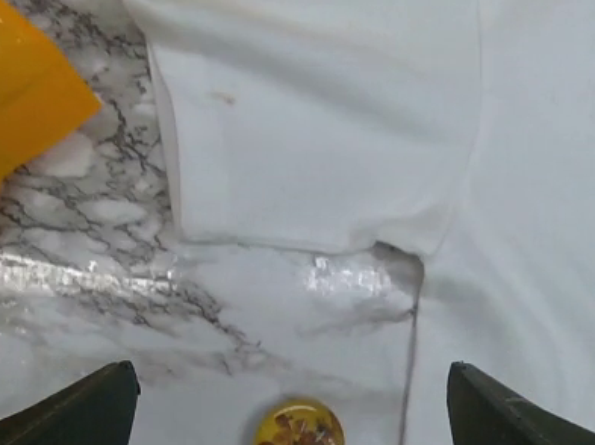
Could you tell me how far to the left or right the sleeve at (315, 73) is from the fingers in inches? Use a full sentence.
In the left-right direction, the sleeve at (315, 73) is displaced from the claw by 0.3 inches to the right.

What's the forward offset of the sleeve at (315, 73) from the fingertips along the tool axis in inches? Use a full sentence.
To be level with the sleeve at (315, 73), the gripper must still advance 6.9 inches.

